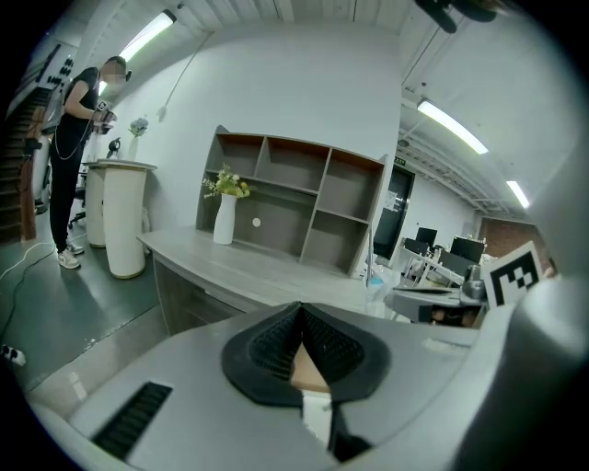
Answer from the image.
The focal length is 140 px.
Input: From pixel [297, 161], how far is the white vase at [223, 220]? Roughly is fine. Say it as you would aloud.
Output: four hundred seventy-five millimetres
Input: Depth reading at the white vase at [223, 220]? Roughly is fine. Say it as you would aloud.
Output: five hundred ninety-eight millimetres
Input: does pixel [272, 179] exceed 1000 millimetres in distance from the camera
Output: no
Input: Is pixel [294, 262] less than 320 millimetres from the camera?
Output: no
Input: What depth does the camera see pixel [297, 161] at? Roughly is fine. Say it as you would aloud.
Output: six hundred seventy-five millimetres
